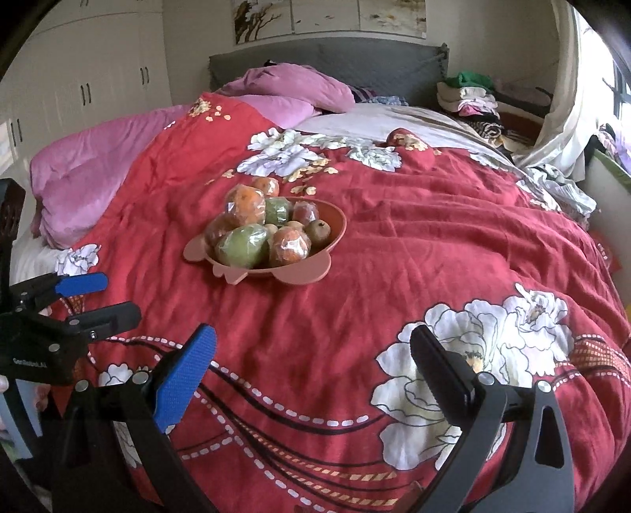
| Euclidean distance the pink bowl seen at x=335, y=224 to pixel x=144, y=113 | 22.7 in. |
| d(the grey headboard seen at x=355, y=59, the green mango seen at x=240, y=247) | 79.9 in. |
| distance between pixel x=268, y=354 and pixel x=163, y=106 | 118.9 in. |
| distant one of pixel x=505, y=199, the pink bowl seen at x=335, y=224 | Pixel x=505, y=199. |
| the green mango seen at x=240, y=247/the grey headboard seen at x=355, y=59 farther from lens | The grey headboard. |
| pixel x=160, y=89 vs pixel x=268, y=354 nearer | Pixel x=268, y=354. |
